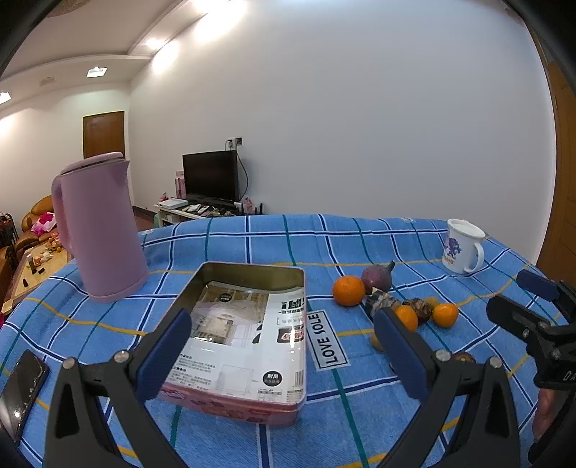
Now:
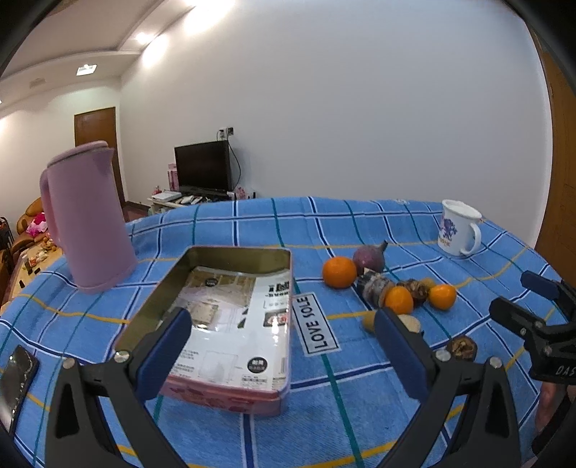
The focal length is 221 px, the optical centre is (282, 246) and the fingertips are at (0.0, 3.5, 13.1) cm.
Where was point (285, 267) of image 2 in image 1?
[298, 285]
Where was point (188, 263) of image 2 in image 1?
[202, 278]
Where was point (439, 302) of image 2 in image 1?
[441, 321]
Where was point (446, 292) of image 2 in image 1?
[449, 310]
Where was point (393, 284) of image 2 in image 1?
[399, 303]
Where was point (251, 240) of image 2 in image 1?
[263, 257]
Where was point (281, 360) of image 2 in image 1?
[295, 374]
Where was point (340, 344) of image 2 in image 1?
[349, 360]
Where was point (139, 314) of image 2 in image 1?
[156, 327]
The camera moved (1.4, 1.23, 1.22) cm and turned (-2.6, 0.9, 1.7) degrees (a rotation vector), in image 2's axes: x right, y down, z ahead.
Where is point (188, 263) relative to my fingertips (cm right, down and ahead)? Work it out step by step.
Match in image 1: (202, 278)
Lens distortion: too large to triangulate
Depth by eye ~ 29.7 cm
Right of the camera ~ -13.5 cm
Down from the camera ~ 2.5 cm
Offset = (right, down, depth) - fingertips = (-13.5, 2.5, 29.7) - (0.0, 3.5, 13.1) = (-13.5, -1.0, 16.6) cm
Would closing now pinch that exact spot? no
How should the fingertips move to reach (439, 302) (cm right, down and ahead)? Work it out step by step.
Match in image 1: (441, 321)
Lens distortion: too large to triangulate
Depth by eye ~ 22.6 cm
Right of the camera ~ 20.4 cm
Down from the camera ~ 7.3 cm
Offset = (right, down, depth) - fingertips = (20.4, 7.3, 22.6) - (0.0, 3.5, 13.1) = (20.4, 3.8, 9.5) cm
Would closing now pinch that exact spot? no
